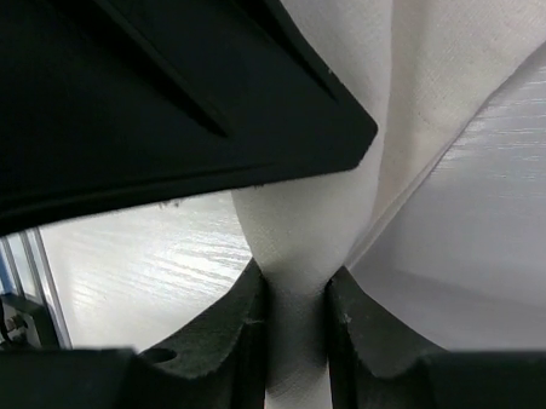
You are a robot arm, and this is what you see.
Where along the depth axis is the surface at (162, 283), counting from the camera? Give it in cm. 21.9 centimeters
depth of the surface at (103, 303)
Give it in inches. 10.3 inches
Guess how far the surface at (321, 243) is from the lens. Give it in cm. 12.7 centimeters
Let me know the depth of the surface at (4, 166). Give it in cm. 6.7 centimeters
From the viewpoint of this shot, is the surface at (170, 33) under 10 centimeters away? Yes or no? yes
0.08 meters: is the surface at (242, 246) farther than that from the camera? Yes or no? yes
